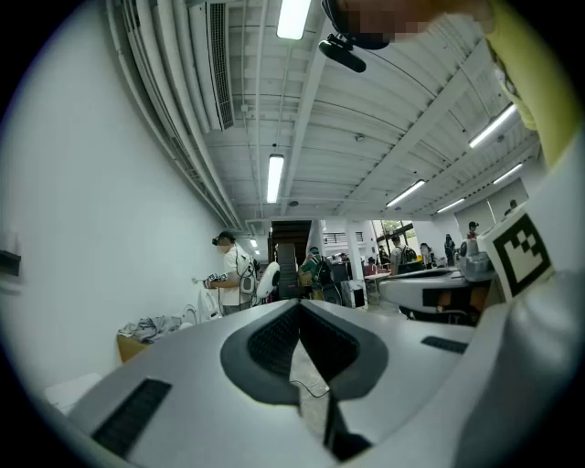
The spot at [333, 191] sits 3.043 m from the camera.
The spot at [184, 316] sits 1.093 m from the camera.
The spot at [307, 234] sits 4.504 m from the camera.
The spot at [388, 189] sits 3.003 m from the camera.
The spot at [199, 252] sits 2.072 m from the camera.
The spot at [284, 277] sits 3.390 m from the camera.
